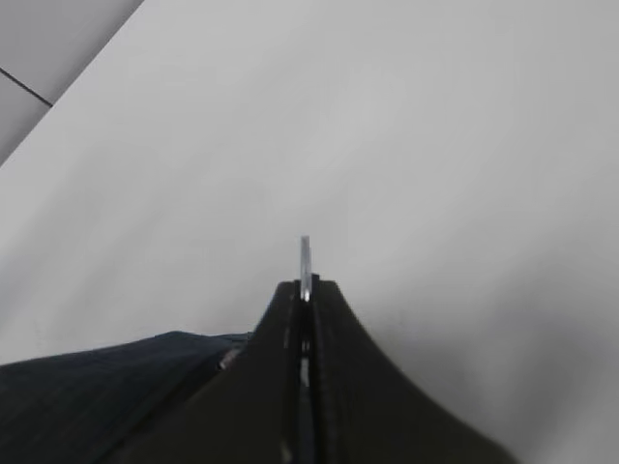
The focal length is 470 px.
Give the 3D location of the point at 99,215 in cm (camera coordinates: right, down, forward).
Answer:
(-20.9, 0.1, 46.9)

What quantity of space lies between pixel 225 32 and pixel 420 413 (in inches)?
20.03

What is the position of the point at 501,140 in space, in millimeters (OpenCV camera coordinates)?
(111, -43, 279)

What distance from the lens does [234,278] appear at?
0.336 m

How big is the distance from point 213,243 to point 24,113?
45.1 cm

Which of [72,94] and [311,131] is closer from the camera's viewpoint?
[311,131]

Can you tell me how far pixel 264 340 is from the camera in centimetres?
8.8

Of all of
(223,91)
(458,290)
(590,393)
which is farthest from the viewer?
(223,91)

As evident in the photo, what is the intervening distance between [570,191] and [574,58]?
0.090 meters

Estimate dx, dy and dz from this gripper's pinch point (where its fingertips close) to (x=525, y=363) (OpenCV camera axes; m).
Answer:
(0.099, 0.043, 0.097)

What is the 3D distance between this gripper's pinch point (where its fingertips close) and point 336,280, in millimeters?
172

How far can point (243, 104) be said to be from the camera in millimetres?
432

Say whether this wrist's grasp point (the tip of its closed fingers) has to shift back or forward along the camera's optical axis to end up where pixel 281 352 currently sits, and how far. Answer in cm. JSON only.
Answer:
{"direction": "back", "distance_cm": 3.8}

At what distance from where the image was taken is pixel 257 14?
0.493 metres

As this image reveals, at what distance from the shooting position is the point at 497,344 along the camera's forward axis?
0.750ft

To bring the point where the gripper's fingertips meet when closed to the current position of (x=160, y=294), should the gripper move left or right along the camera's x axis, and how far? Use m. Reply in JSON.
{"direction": "left", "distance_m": 0.116}

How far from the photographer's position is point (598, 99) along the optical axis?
26.1 cm

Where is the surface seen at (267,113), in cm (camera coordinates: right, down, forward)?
(-3.8, -8.6, 40.7)

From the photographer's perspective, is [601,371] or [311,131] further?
[311,131]

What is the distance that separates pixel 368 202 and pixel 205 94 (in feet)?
0.806

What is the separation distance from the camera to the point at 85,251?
0.449 m

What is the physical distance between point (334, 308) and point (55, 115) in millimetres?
668

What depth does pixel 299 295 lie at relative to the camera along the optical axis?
0.349 ft

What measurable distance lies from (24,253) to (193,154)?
23.3cm

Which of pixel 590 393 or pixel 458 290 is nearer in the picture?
pixel 590 393

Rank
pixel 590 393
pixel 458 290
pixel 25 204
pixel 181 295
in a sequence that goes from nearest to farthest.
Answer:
1. pixel 590 393
2. pixel 458 290
3. pixel 181 295
4. pixel 25 204

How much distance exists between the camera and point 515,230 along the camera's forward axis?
9.83 inches
